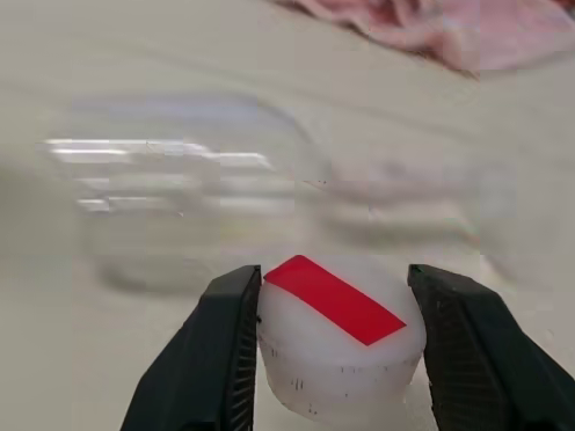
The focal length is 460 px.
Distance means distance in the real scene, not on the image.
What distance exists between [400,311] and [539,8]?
1.632 ft

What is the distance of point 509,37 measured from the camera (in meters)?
0.435

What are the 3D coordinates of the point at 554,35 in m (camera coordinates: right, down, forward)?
(0.264, -0.178, 0.452)

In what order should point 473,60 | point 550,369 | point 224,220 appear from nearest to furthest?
1. point 550,369
2. point 224,220
3. point 473,60

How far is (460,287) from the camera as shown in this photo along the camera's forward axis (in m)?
0.079

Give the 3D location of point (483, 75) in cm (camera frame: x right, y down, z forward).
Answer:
(16.3, -11.5, 37.9)

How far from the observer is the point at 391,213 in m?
0.226

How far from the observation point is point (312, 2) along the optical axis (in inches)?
17.31

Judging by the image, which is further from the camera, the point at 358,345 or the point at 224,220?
the point at 224,220

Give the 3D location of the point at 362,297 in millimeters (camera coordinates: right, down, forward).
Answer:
(14, 16, 87)

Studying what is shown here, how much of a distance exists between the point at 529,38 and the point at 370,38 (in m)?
0.157

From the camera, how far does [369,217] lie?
0.732 ft

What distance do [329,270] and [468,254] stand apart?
139 mm

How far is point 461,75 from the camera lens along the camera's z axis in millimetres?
378

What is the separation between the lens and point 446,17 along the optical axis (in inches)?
14.89

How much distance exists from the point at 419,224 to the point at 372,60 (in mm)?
211

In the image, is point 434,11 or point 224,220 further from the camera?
point 434,11

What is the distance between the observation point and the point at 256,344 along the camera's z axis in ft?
0.275

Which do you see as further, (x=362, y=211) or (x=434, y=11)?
(x=434, y=11)

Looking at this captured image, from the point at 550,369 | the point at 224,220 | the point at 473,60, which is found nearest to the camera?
the point at 550,369

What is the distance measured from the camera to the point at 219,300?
7.6 cm

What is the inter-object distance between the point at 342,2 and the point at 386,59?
8.8 cm
